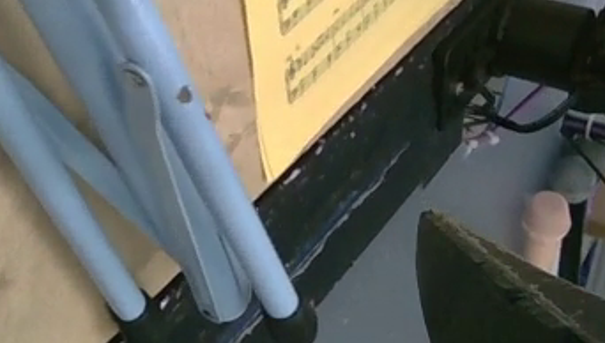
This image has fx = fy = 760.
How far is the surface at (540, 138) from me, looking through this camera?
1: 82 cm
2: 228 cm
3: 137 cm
1
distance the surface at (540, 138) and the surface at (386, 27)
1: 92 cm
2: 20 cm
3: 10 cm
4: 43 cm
4
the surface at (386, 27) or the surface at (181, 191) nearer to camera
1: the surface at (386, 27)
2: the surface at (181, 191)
2
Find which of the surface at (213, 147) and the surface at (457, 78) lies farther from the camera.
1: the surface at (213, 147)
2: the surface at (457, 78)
2
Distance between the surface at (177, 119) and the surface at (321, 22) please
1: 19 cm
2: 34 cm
1
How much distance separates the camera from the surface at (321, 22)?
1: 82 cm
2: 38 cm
2
